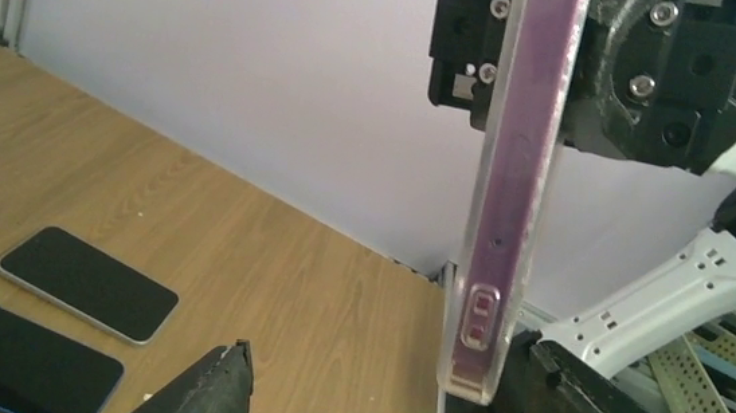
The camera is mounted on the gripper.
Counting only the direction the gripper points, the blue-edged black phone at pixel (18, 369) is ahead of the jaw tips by 224 millimeters.
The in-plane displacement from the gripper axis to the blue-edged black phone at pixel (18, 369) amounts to 275 millimeters left and 222 millimeters down.
